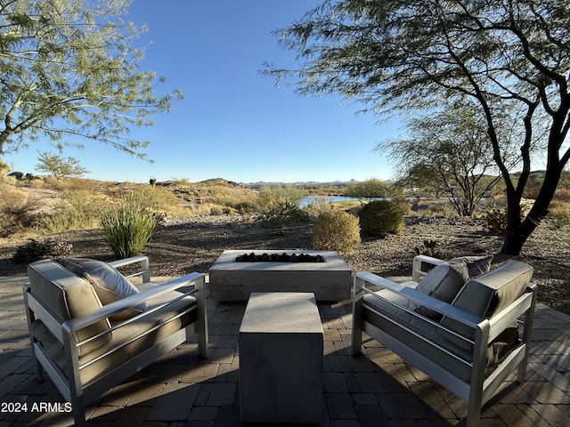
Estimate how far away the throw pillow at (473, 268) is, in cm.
168.7
